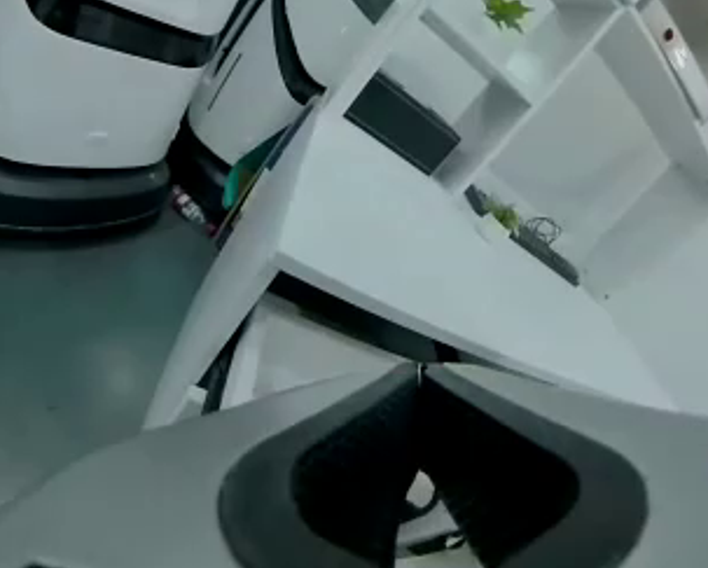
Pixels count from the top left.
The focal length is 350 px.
**What's the distance from my viewpoint to the surface at (641, 36)? [m]**
0.407

**Which has the larger distance to the camera, the surface at (641, 393) or the surface at (657, 150)?**
surface at (657, 150)

**In this picture, how far from the camera is the surface at (564, 288)? [m]**
0.776

**i need the depth for the surface at (272, 225)
[m]**
0.324

**Estimate, in the real 3D scene, the distance from the surface at (339, 134) to the surface at (547, 183). [m]**
0.785

**How far does the surface at (547, 183) lie from the point of view of this shot? [m]**
0.962

